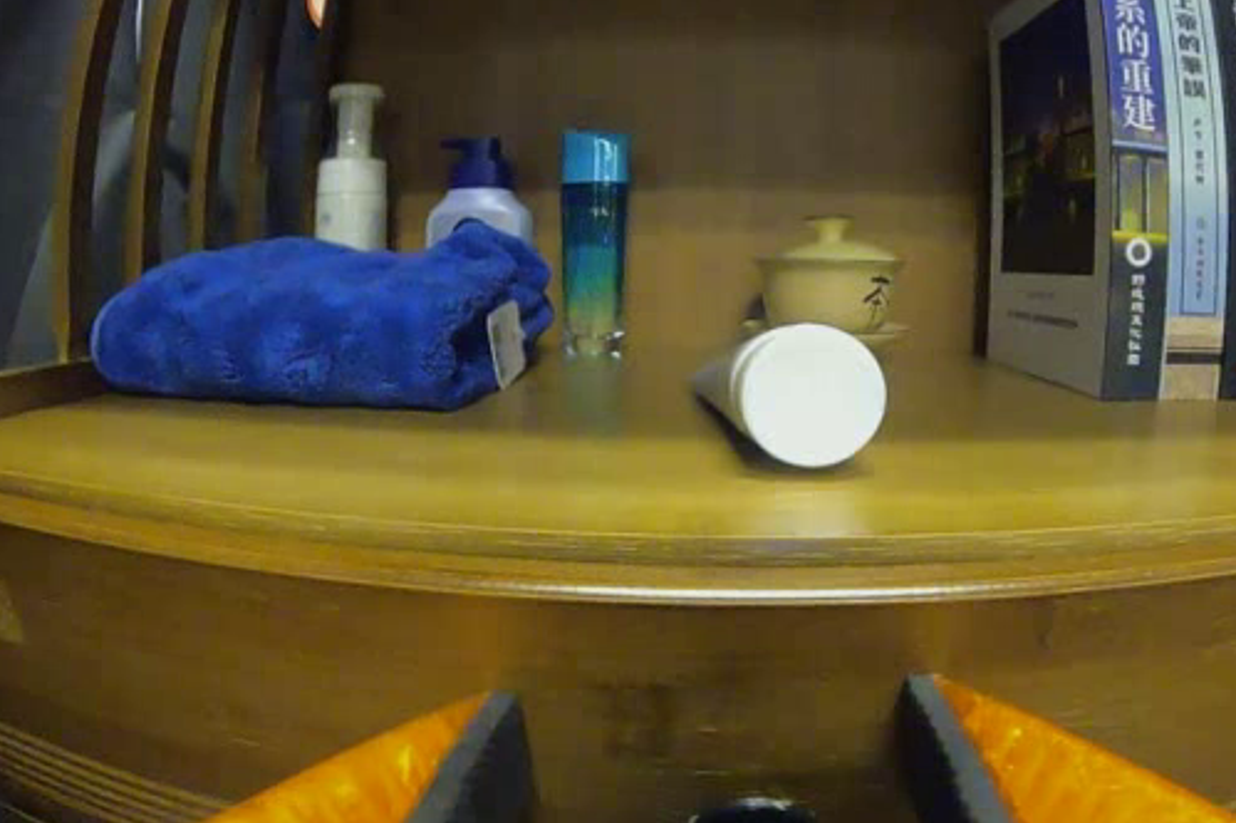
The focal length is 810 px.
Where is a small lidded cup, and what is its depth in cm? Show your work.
Location: (826, 273)
Edges: (760, 267), (893, 282)
Apparent size = sqrt((893 - 760)^2 + (282 - 267)^2) = 134 px
Physical size: about 7.3 cm
Depth = focal length * physical size / apparent size = 810 * 7.3 / 134 = 44.1 cm
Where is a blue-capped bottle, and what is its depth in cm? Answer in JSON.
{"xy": [479, 187], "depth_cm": 46.3}
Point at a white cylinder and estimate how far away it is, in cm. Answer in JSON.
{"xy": [793, 390], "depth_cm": 20.5}
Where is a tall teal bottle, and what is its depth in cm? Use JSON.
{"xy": [590, 234], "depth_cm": 47.1}
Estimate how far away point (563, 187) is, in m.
0.47
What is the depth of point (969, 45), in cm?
49.2
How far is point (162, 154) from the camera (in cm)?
31.3
